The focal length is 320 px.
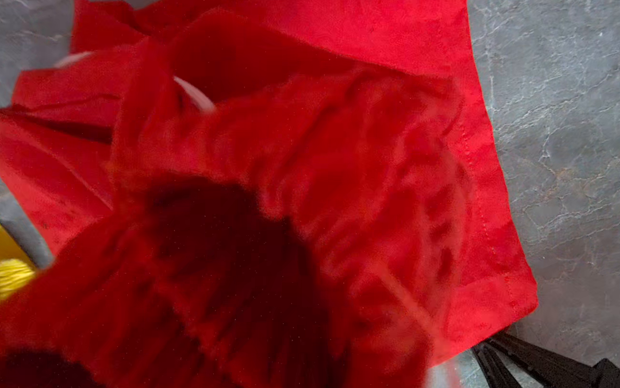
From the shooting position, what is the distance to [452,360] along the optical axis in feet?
0.890

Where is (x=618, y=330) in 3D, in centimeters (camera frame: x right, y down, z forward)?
(28.0, 11.6, 28.7)

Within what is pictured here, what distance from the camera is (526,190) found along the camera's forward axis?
0.859ft

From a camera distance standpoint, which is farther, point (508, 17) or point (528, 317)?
point (528, 317)

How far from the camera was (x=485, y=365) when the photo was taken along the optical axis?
251 mm

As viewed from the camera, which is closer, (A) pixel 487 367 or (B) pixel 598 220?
(A) pixel 487 367

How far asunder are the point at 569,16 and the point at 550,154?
0.319 feet

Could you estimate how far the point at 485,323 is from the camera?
23.6 cm

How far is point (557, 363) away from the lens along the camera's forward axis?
0.224m

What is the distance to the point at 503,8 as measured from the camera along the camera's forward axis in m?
0.243

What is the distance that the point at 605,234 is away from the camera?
0.275 m

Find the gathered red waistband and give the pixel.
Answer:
[201, 321]

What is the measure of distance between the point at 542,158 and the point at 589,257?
96mm

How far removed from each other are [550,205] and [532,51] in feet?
0.377

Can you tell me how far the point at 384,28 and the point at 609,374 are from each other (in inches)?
10.68

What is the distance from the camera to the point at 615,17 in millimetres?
254

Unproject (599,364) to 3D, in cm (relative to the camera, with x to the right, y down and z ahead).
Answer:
(21.1, 11.7, 23.0)

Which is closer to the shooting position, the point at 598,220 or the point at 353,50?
the point at 353,50
